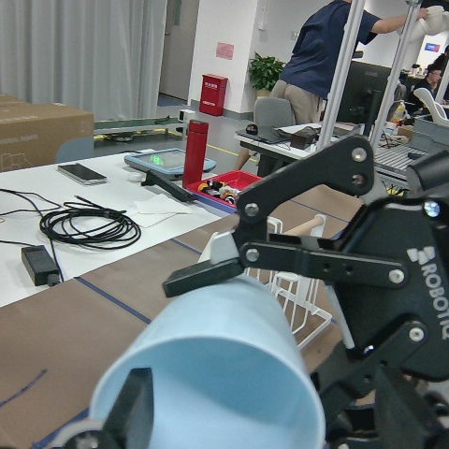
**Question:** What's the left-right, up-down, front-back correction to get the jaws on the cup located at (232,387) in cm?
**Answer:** Left by 1.4 cm, down by 1.2 cm, forward by 2.0 cm

